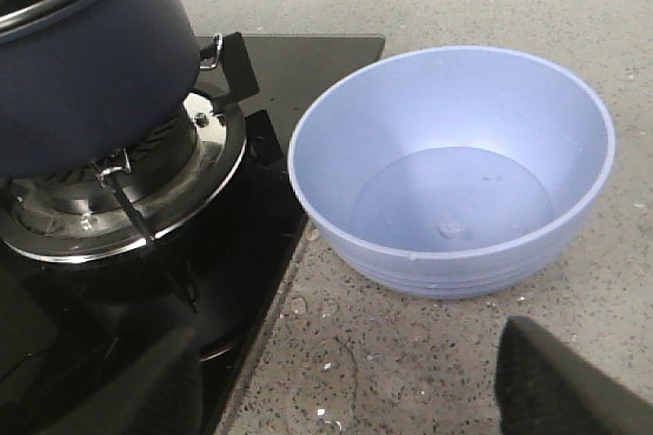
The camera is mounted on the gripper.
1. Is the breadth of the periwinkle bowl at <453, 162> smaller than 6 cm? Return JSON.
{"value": false}
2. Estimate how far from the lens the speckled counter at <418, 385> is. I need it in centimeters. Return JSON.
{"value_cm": 26.2}
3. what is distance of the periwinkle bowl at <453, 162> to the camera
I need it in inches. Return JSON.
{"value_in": 13.2}
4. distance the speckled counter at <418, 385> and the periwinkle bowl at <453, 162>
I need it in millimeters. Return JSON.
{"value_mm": 133}
